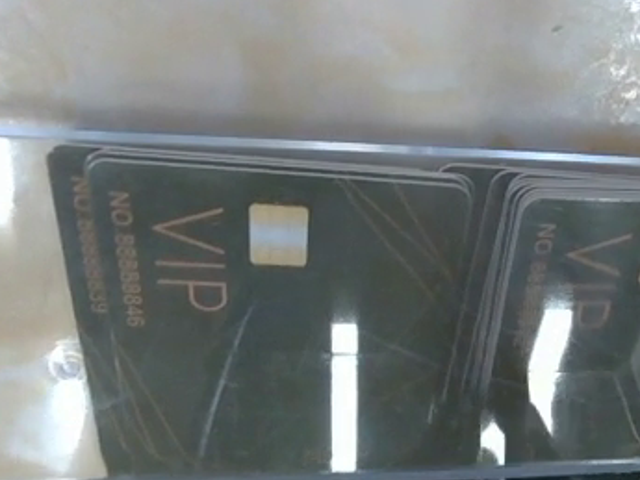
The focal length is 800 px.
Compute the depth of the spot at pixel (496, 67) in camera coordinates.
=> The camera sees the spot at pixel (496, 67) at a depth of 11.6 cm.
What's the camera's distance to the spot at pixel (459, 360)?
=> The distance between the lens and the spot at pixel (459, 360) is 11.9 cm.
Tell me the distance from the viewpoint to the spot at pixel (631, 282).
=> The camera's distance to the spot at pixel (631, 282) comes out to 11.9 cm.
Tell me how far into the scene the spot at pixel (130, 180) sits, measured from the camera.
=> The spot at pixel (130, 180) sits 12.7 cm from the camera.
what depth is the spot at pixel (30, 201) at
=> Looking through the camera, the spot at pixel (30, 201) is about 13.0 cm away.
